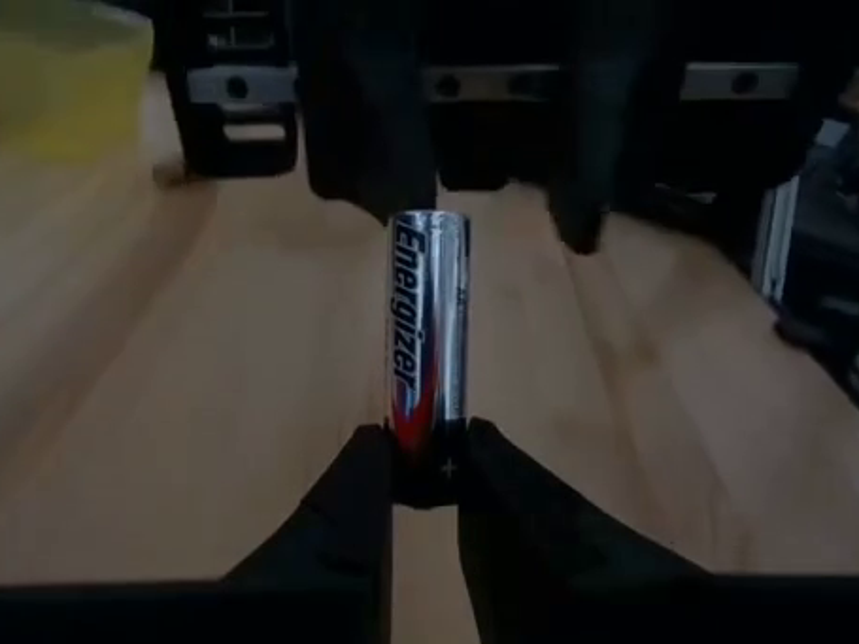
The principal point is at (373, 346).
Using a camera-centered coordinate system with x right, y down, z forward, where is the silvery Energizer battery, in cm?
(0.9, -1.8, 9.7)
